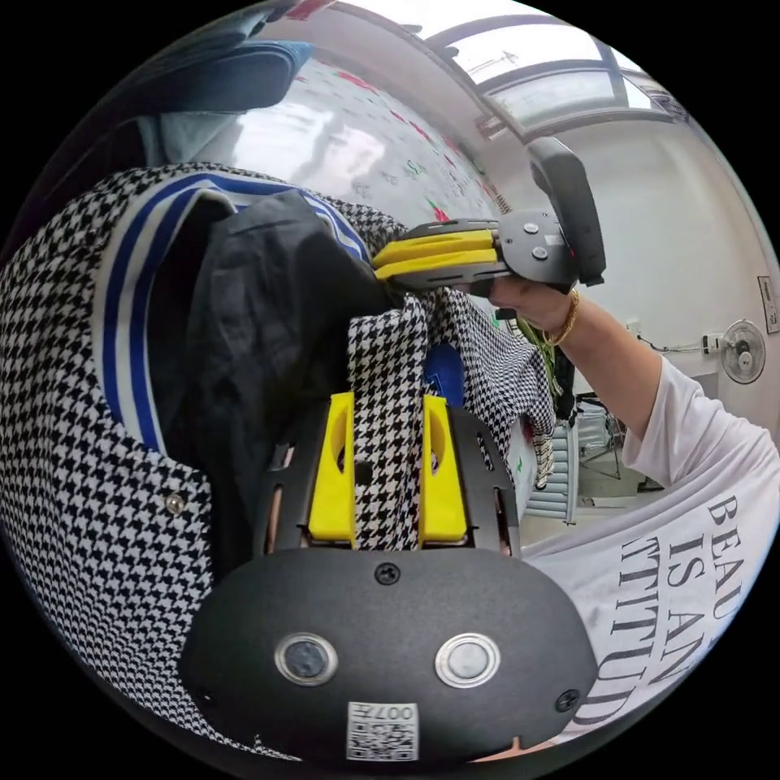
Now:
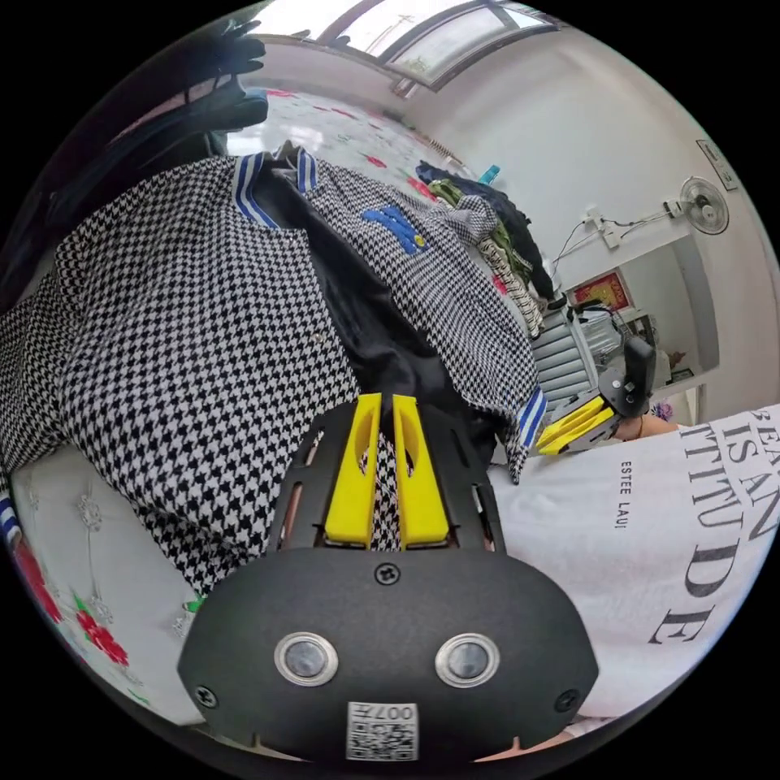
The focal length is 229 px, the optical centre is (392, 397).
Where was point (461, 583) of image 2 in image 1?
on the gripper
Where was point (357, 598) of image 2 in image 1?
on the gripper
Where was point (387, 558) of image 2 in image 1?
on the gripper
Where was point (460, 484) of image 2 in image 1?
on the gripper
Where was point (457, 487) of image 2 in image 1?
on the gripper
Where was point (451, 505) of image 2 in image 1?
on the gripper
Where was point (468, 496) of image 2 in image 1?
on the gripper
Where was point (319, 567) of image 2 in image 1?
on the gripper
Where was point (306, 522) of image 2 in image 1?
on the gripper
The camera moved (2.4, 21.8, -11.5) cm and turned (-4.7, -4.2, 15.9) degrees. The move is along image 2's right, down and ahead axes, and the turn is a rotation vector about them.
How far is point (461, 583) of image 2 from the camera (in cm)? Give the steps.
In image 1: it moves with the camera, so can't triangulate
Depth by eye ≈ 4.3 cm
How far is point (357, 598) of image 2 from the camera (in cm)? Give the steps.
In image 1: it moves with the camera, so can't triangulate
Depth by eye ≈ 4.0 cm
